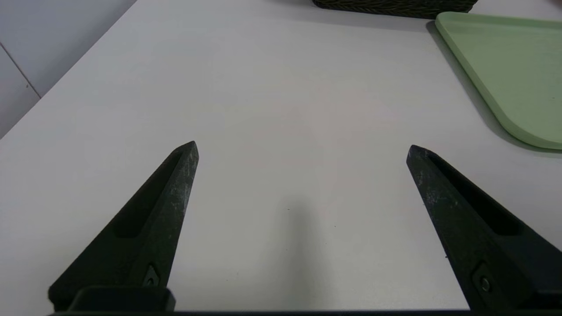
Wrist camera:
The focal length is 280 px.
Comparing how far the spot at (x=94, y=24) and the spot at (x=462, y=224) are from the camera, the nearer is the spot at (x=462, y=224).
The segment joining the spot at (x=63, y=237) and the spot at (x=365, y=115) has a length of 24.9 cm.
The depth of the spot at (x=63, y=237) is 17.2 cm.
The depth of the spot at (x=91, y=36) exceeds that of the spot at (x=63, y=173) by 13.1 cm.
